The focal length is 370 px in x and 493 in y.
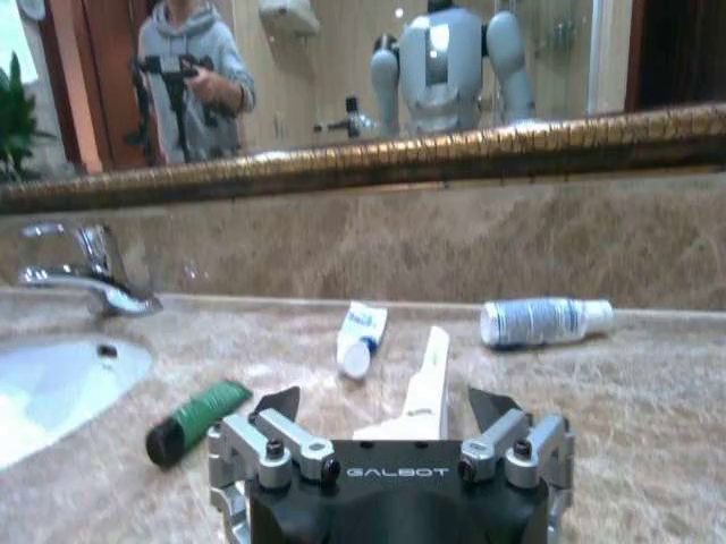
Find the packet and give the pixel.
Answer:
(427, 384)

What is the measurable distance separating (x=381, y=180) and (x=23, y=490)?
0.44m

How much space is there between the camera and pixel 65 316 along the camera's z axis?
67.1 cm

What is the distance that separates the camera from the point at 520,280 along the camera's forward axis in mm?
487

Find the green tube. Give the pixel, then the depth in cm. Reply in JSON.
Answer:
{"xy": [196, 421], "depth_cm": 32.1}

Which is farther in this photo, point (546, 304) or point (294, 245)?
point (294, 245)

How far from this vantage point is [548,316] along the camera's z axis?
1.307ft

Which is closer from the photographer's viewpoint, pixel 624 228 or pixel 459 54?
pixel 624 228

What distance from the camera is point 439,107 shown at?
1111 mm

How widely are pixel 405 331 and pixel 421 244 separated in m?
0.10

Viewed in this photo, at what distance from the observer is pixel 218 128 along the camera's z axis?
1317 mm

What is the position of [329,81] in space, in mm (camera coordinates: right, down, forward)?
(-212, -884, 2199)

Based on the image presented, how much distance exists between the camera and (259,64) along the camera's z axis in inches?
69.95

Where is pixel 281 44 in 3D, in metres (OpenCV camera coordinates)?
(-0.434, -0.915, 1.920)

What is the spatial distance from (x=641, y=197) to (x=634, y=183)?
0.052 feet

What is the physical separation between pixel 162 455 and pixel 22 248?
35.25 inches

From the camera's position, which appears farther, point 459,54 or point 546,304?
point 459,54

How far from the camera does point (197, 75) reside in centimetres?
121.8

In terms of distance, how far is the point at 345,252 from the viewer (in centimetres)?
56.0
